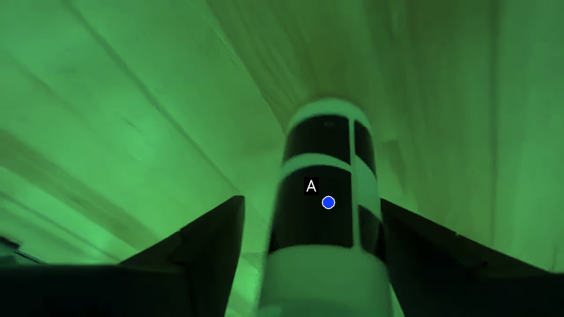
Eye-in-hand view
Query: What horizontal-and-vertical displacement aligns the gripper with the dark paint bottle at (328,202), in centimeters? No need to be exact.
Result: Right: 0 cm; up: 2 cm
